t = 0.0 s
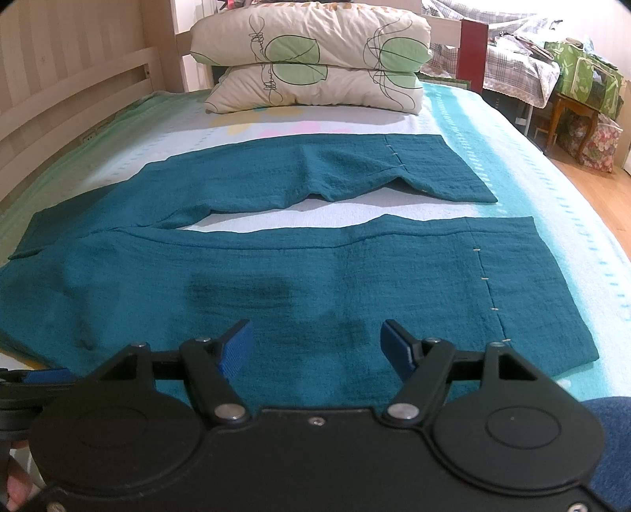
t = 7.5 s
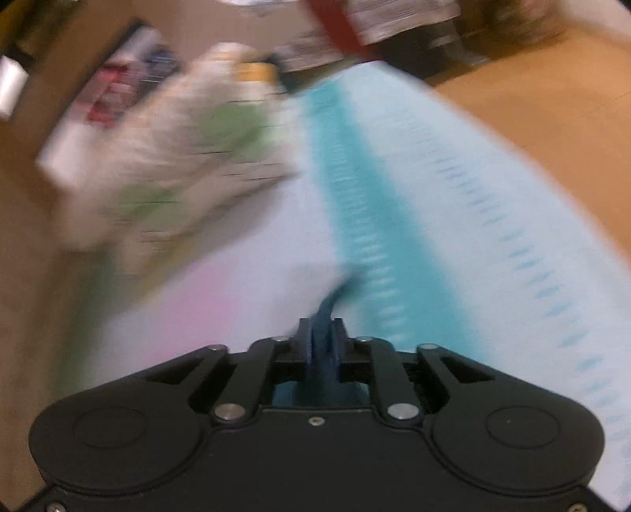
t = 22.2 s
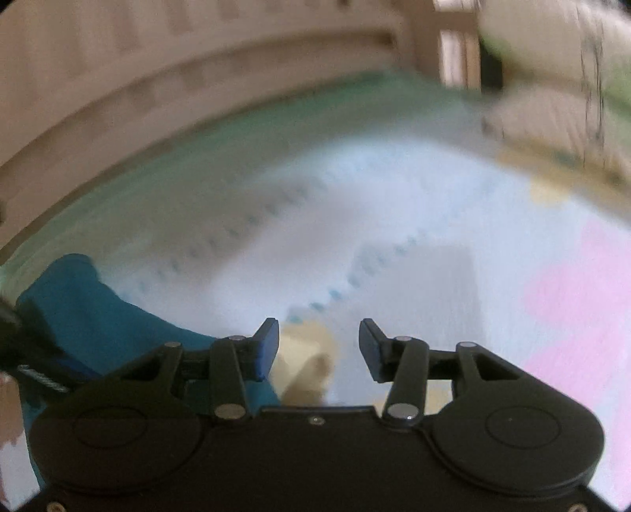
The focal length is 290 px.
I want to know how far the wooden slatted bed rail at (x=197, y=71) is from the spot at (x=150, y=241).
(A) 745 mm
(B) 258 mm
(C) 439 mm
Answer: C
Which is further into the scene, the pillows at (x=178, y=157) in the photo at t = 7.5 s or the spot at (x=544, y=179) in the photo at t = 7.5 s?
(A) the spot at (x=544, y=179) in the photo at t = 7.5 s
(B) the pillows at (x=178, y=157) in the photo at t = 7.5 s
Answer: B
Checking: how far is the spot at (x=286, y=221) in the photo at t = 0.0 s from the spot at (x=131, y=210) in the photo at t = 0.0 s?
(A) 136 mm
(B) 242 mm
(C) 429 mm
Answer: B
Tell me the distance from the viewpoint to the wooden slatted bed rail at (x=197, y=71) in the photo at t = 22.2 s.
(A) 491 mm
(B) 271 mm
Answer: A
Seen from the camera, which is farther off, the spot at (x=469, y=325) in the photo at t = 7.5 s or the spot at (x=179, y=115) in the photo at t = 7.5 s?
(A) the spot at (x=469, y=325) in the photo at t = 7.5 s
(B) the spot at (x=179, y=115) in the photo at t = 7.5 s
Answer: B
